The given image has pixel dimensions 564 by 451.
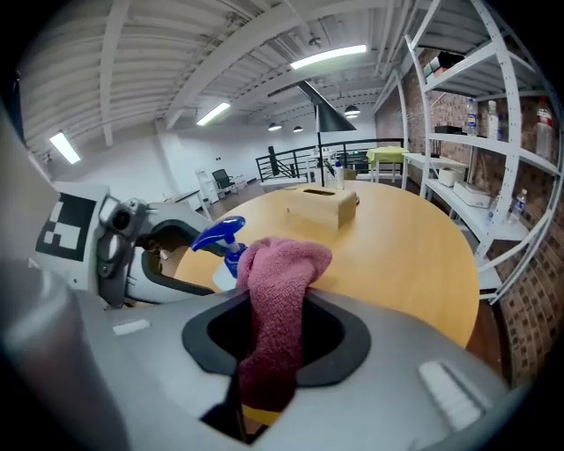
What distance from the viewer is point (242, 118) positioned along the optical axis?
4.56 meters

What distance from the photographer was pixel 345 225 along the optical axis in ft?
1.25

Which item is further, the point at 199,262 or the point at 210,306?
the point at 199,262

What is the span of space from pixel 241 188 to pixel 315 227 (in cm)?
477.0

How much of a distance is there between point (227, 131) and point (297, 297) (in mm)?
5752

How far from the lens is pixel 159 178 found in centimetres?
282.2

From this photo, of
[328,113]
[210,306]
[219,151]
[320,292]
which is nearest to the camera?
[210,306]

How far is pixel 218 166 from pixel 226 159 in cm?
42.7

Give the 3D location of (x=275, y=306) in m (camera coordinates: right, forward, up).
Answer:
(-0.003, 0.076, -0.054)

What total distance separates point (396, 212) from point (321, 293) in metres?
0.46

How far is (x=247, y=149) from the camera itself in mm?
5008

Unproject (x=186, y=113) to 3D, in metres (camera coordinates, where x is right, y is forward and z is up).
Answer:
(-2.684, 2.719, 3.120)

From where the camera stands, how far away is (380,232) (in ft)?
1.02

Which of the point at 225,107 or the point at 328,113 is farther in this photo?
the point at 225,107

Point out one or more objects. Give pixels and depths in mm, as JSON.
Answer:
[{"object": "dark pink terry cloth", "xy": [274, 292], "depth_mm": 78}]

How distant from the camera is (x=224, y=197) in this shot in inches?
166.74

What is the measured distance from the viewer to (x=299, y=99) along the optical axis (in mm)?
3844

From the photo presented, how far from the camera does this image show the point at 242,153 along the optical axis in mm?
4906
